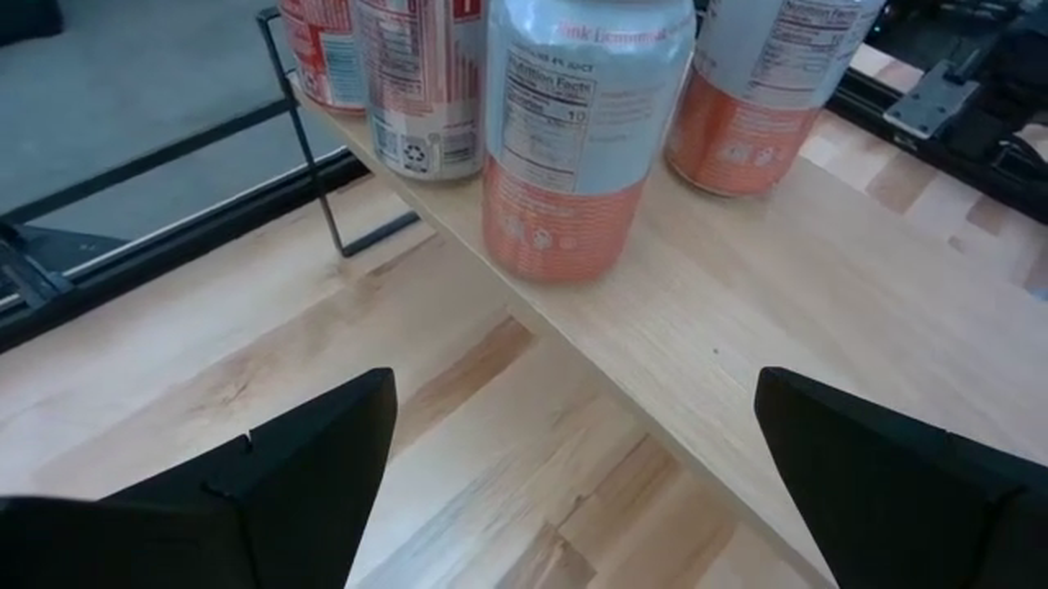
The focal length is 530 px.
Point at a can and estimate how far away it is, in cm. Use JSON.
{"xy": [587, 56], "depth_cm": 14.5}
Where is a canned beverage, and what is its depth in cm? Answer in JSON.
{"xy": [423, 33], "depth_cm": 19.3}
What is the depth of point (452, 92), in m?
0.216
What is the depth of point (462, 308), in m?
0.387
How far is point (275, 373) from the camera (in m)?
0.343
